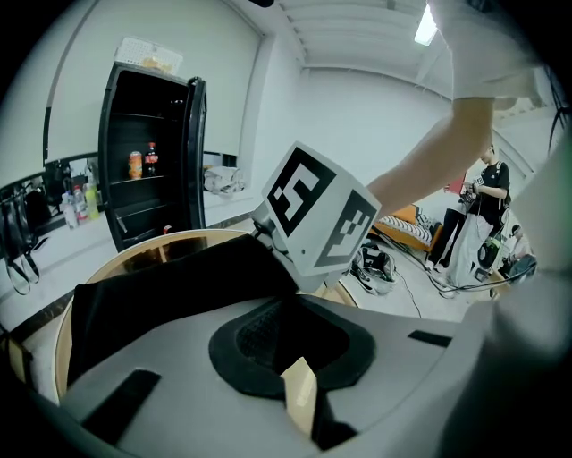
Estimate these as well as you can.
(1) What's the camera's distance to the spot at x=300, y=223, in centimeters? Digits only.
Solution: 8.5
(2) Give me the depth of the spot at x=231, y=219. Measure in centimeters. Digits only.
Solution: 148.9
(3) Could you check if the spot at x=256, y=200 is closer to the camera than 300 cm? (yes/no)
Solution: Yes
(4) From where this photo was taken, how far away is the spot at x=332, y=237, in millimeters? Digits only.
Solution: 76
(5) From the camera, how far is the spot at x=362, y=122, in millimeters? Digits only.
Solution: 1662
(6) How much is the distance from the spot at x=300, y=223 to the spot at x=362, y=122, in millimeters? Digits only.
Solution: 2589
